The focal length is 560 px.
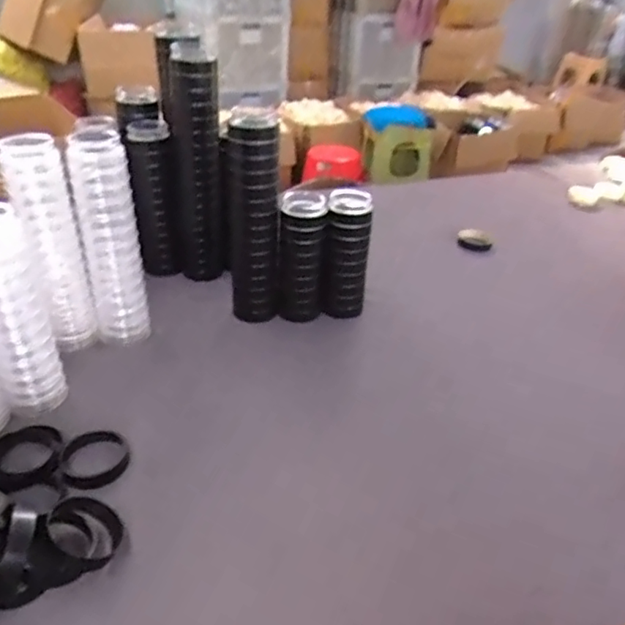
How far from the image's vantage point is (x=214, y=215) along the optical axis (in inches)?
34.31

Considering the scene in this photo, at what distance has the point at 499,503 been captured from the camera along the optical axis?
65.3cm

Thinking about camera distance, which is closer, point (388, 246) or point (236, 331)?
point (236, 331)

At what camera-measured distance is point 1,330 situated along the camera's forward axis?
600mm

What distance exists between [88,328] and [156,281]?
172 mm

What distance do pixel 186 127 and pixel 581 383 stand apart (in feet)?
2.47

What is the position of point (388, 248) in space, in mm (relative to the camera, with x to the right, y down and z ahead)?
(200, -167, 1462)

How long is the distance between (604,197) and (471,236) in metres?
0.47

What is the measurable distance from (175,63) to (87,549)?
0.62 meters

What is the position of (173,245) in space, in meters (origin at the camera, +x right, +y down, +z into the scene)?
(-0.226, -0.109, 0.913)

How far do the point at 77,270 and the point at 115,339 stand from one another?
105mm

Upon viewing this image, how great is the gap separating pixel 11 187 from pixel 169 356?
0.29m

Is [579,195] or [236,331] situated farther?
[579,195]

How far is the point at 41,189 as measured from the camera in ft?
2.24

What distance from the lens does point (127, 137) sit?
837 millimetres

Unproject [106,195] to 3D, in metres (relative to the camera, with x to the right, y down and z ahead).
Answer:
(-0.251, -0.142, 0.682)

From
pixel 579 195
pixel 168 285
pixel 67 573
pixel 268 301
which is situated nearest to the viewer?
pixel 67 573

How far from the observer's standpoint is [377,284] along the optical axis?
1458 millimetres

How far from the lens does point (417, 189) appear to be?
1416 millimetres

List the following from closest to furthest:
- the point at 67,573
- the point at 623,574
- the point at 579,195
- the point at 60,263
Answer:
the point at 67,573
the point at 623,574
the point at 60,263
the point at 579,195

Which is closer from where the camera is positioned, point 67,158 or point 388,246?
point 67,158

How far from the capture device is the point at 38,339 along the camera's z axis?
2.085ft

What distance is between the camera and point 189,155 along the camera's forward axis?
2.729 feet
